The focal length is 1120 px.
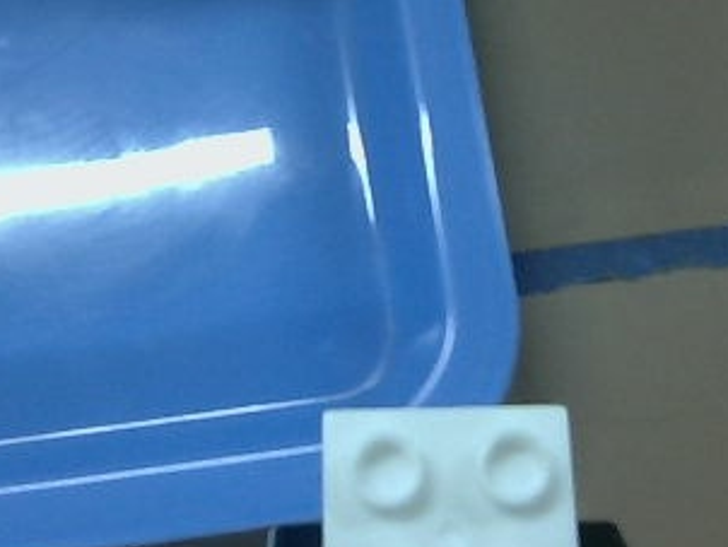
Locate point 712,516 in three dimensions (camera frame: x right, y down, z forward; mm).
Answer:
(69, 48, 227)

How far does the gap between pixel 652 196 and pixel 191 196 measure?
10.0cm

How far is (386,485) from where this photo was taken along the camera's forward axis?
0.466ft

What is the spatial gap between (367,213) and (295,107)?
0.098 feet

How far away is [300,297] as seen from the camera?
9.31 inches

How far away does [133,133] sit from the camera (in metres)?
0.247

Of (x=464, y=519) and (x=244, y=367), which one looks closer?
(x=464, y=519)

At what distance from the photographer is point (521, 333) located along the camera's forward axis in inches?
9.29

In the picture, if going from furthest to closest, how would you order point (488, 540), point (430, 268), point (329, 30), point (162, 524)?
1. point (329, 30)
2. point (430, 268)
3. point (162, 524)
4. point (488, 540)

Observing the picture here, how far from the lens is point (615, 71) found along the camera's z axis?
0.819ft

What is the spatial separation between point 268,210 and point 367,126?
0.029 meters

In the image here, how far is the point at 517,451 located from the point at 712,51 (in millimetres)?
142

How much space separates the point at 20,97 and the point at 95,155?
0.075 feet

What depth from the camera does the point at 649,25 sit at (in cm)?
25.2

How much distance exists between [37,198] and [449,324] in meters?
0.094

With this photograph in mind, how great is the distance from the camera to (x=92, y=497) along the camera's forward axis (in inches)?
8.21

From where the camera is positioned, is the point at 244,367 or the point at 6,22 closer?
the point at 244,367

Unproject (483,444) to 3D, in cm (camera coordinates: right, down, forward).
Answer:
(1.5, 2.2, 14.4)

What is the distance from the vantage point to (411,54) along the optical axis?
23.9cm

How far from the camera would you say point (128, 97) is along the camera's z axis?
9.81 inches

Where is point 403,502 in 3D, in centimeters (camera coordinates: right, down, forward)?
(0.5, 2.8, 14.1)

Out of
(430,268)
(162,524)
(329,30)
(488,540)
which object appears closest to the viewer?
(488,540)
